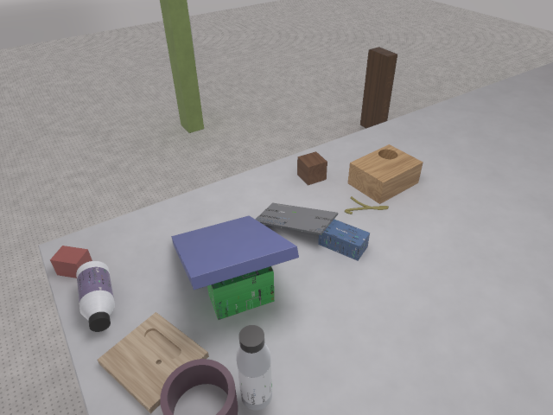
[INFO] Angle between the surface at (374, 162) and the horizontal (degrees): 0
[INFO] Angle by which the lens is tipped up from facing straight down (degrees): 52
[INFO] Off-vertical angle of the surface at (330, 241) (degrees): 0
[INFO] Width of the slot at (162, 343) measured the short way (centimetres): 2.0
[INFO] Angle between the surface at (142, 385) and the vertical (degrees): 90
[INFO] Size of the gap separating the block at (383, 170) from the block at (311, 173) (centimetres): 4.9
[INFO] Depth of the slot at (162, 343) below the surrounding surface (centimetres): 0.6
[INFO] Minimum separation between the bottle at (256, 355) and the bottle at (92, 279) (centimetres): 22.6
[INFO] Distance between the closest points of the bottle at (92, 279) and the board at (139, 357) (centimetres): 3.1
